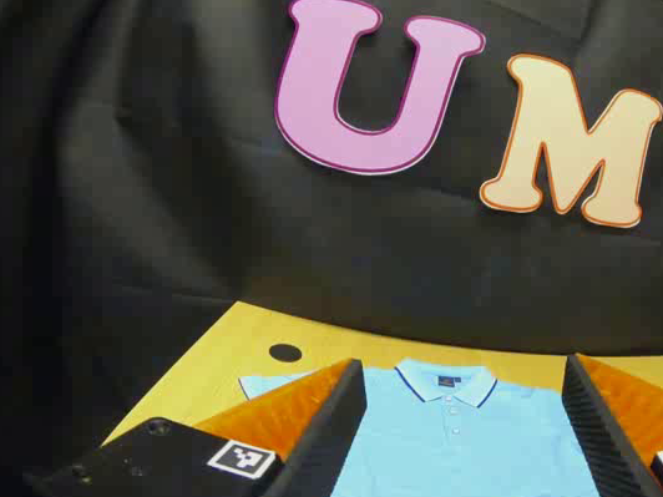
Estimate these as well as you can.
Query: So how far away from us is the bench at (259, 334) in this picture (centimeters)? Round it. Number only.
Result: 68
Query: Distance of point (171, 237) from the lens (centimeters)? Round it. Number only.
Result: 72
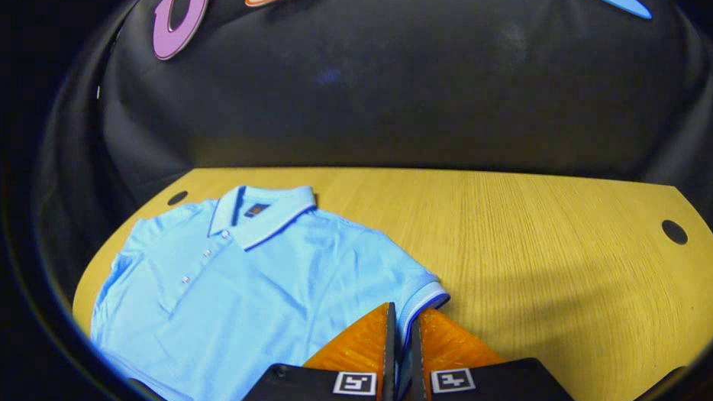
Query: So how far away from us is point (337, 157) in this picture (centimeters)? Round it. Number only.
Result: 37
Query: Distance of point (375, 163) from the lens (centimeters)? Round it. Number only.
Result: 36
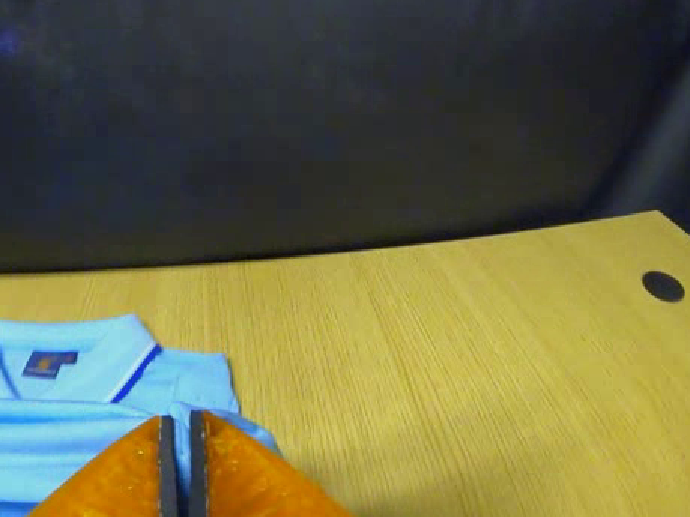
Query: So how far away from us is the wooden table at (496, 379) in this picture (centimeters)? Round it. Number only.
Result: 33
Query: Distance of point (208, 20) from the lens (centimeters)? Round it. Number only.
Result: 29
